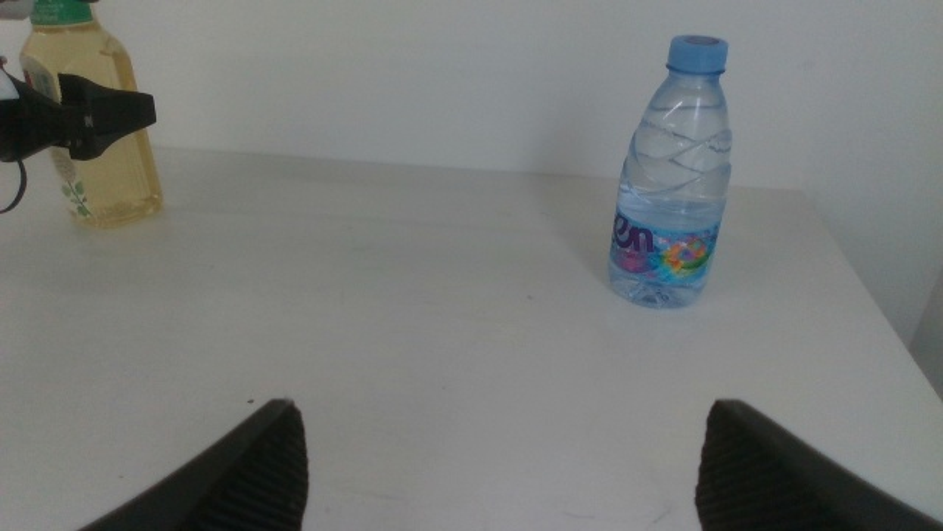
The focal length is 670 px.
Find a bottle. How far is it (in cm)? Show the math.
Pixel: (675, 168)
Endpoints: (625, 163), (729, 180)
Apparent size = sqrt((729 - 625)**2 + (180 - 163)**2) = 105 px
Real size ~ 6.0 cm
Distance = focal length * real size / apparent size = 670 * 6.0 / 105 = 38.3 cm
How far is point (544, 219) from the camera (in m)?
0.554
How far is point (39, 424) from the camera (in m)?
0.340
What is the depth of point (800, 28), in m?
0.533
